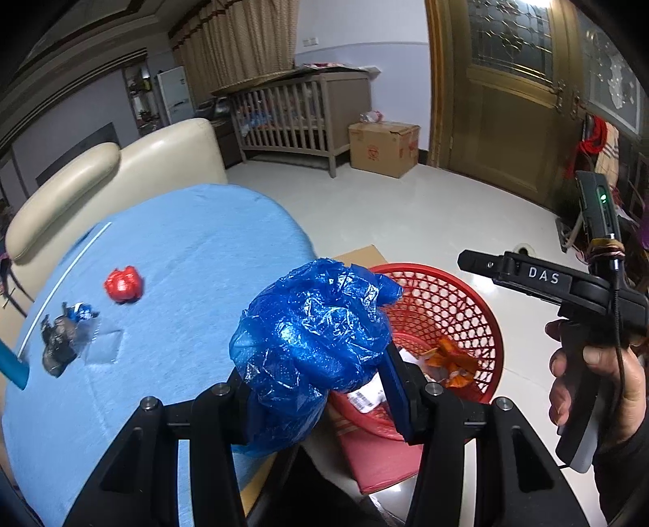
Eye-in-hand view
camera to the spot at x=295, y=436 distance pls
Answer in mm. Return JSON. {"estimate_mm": 87}
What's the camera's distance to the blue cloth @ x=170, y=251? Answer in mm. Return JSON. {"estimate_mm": 362}
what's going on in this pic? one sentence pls A black gripper holds a crumpled blue plastic bag above a red basket beside a round table covered in blue cloth, in a room with a crib and a door.
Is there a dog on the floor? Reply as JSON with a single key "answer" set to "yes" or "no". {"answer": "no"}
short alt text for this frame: Gripper holding blue plastic bag over red basket
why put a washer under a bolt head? It spreads the clamping load over a wider area and protects the surface.
